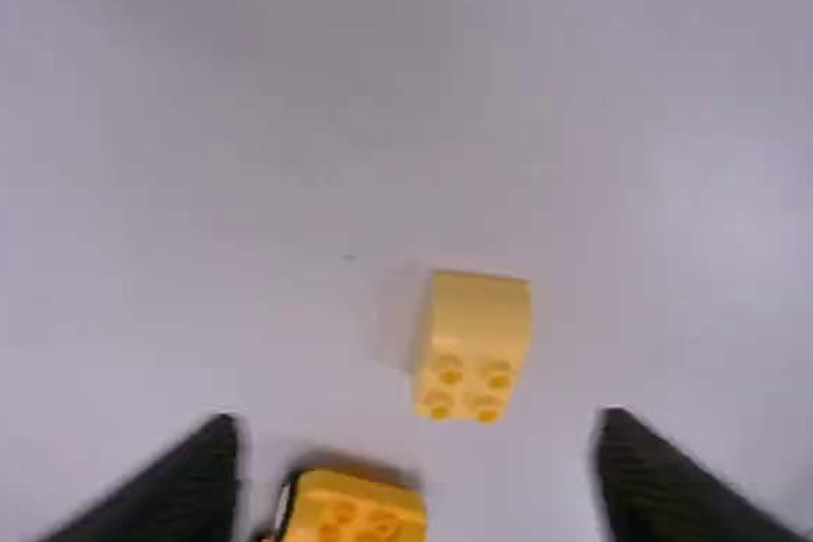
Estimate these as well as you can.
Q: The small pale-yellow plastic block at <474, 346> — depth? [mm] Use a full sentence.
A: The camera sees the small pale-yellow plastic block at <474, 346> at a depth of 170 millimetres.
Q: Right or left: which way to slide the gripper toward the small pale-yellow plastic block at <474, 346>? Use a full sentence.
A: For alignment with the small pale-yellow plastic block at <474, 346>, the direction of travel is right.
